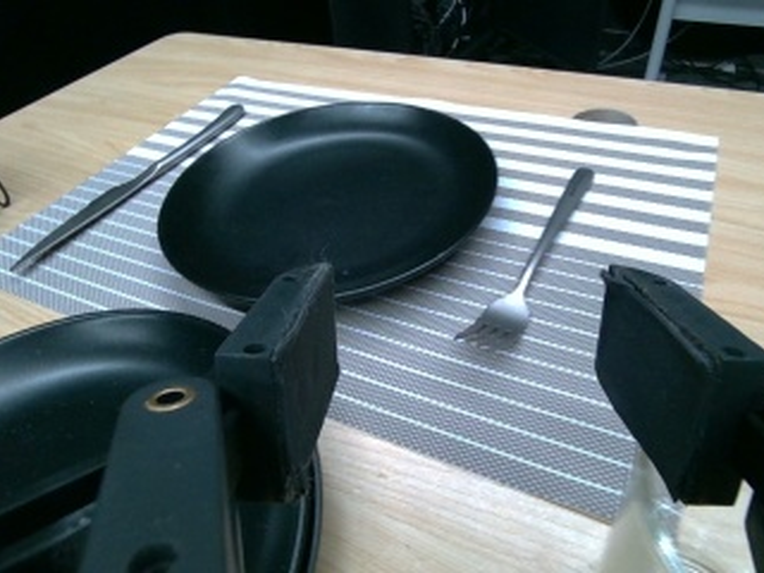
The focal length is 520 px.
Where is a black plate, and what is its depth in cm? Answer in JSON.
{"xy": [352, 185], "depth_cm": 35.4}
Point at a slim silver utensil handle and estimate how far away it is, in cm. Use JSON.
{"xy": [581, 182], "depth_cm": 34.2}
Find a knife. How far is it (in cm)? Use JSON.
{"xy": [99, 208], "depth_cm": 36.8}
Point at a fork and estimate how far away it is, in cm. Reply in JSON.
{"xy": [495, 330], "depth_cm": 26.4}
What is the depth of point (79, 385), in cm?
23.7
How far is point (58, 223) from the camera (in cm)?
37.1
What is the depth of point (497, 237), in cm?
31.5
